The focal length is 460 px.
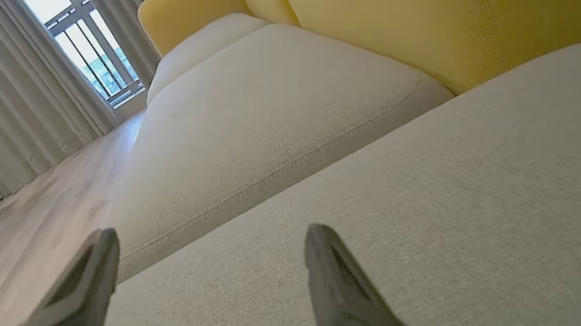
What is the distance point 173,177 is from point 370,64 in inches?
13.36

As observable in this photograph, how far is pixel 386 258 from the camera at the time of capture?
29.6cm

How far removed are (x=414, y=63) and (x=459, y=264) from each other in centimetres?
52.3

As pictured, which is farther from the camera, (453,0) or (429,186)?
(453,0)

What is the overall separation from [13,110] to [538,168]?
13.019 ft

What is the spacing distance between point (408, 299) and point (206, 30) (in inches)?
90.89

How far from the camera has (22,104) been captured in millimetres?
3461

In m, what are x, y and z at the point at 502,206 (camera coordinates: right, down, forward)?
(0.124, 0.027, 0.296)

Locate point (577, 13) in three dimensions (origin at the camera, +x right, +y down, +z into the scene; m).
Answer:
(0.303, -0.158, 0.562)

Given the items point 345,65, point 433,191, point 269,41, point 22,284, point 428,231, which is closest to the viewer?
point 428,231

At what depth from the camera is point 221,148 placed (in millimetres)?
688

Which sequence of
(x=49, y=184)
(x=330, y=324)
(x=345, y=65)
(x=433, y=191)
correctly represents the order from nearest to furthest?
(x=330, y=324), (x=433, y=191), (x=345, y=65), (x=49, y=184)

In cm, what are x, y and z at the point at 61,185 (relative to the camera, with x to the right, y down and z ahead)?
(-150.6, 14.0, 283.7)

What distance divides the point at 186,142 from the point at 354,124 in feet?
1.043

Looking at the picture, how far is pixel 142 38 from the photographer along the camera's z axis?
137.85 inches

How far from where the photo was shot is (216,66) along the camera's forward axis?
128.4 centimetres

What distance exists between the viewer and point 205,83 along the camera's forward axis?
113.5 centimetres

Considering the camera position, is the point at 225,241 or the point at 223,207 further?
the point at 223,207

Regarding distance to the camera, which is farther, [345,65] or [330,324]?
[345,65]

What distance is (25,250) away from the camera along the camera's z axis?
2.028m

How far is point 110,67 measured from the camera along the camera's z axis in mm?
3638

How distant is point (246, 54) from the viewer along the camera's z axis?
121.1cm
